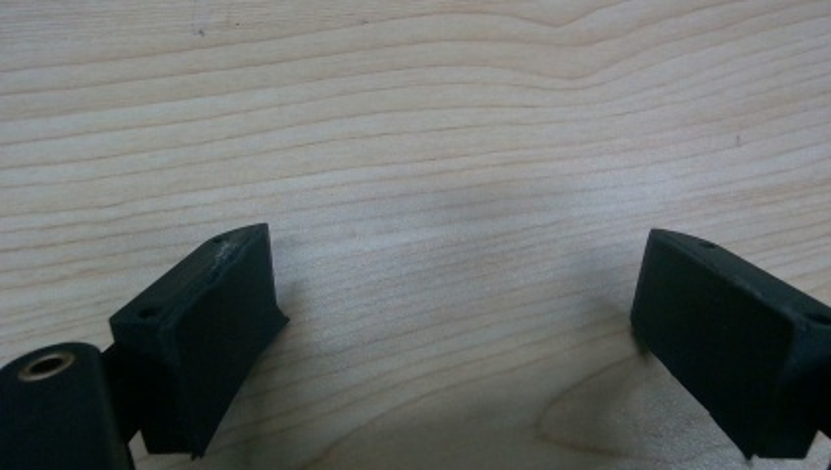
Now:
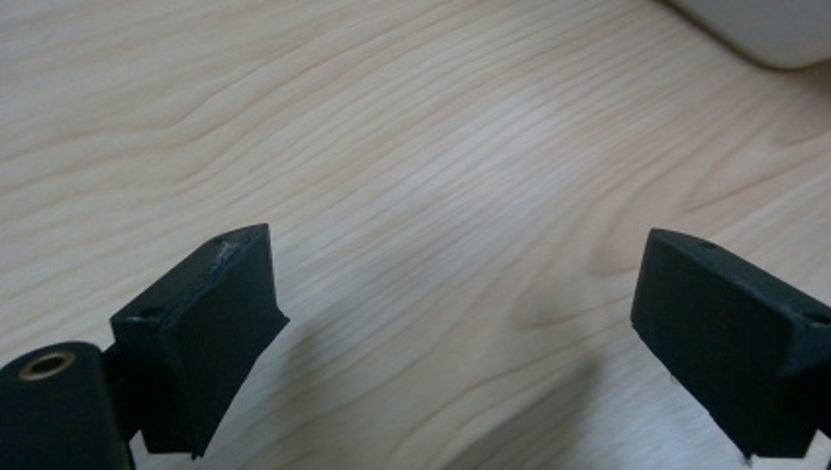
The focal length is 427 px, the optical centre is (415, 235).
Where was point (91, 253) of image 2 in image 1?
[481, 119]
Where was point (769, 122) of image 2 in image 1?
out of view
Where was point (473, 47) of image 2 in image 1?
out of view
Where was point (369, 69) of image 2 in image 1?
[762, 25]
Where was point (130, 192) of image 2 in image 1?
[516, 76]
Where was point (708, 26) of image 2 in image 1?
out of view
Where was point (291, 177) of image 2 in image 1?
[675, 109]
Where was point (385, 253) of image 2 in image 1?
[778, 214]
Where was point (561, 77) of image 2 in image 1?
out of view
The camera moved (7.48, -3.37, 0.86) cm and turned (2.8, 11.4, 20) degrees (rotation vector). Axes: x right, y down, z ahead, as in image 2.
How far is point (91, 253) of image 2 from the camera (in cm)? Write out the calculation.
Match in image 1: (481, 119)
Lens distortion: small
Corrected for the turn = (481, 119) rotated by (-2.8, -11.4, -20) degrees = (358, 140)
Parallax in x = 358 - 91 = 267 px
Pixels from centre = 358 - 415 = -57 px
Depth = (focal length * move right - pixels from centre * move ahead) / parallax = (427 * 7.48 - (-57) * 0.86) / 267 = (3193.96 - (-49.02)) / 267 = 3242.98 / 267 = 12.1 cm
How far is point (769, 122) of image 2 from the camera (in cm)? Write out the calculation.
Match in image 1: out of view, so can't triangulate
Estimated depth: about 14.9 cm
